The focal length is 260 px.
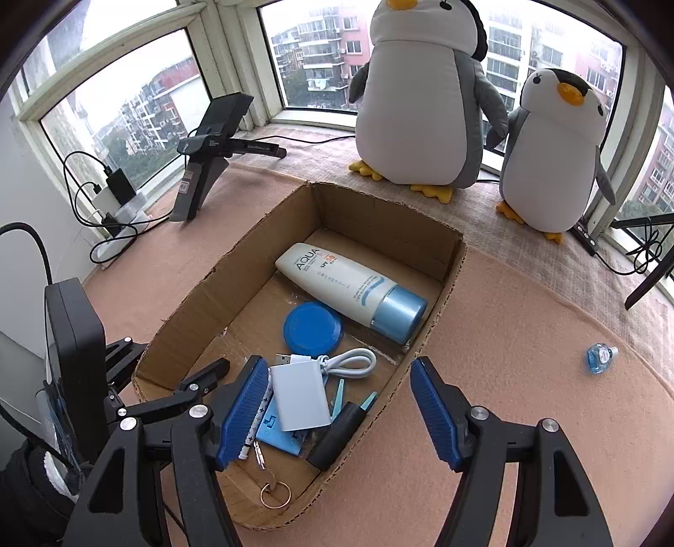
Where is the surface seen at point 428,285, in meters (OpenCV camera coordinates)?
(0.085, 0.011, 0.232)

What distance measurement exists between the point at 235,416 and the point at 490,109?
342 mm

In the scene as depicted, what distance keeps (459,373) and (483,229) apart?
17.7cm

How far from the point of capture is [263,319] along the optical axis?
0.776 ft

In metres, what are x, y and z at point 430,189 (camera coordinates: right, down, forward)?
(0.120, -0.111, 0.311)

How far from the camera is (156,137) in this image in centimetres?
40.7

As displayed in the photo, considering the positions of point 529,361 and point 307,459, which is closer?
point 307,459

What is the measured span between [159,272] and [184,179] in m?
0.141

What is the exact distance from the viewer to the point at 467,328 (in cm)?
20.8

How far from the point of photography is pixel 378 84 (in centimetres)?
24.6

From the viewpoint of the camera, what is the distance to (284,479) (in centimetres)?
14.9

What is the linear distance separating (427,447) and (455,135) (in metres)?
0.311

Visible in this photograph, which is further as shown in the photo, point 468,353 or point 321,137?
point 321,137

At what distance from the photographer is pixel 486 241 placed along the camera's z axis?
0.262 metres

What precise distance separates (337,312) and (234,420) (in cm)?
15.8

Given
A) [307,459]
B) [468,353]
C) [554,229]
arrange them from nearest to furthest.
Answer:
[307,459], [468,353], [554,229]

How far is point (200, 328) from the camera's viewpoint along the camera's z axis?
0.209m

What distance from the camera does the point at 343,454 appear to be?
12.1 cm

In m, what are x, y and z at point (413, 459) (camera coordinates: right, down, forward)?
(0.058, 0.139, 0.153)

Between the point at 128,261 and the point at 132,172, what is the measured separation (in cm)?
22.0

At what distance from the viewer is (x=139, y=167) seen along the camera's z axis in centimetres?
40.5

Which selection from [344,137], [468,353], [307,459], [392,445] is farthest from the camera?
[344,137]

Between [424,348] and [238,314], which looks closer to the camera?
[424,348]
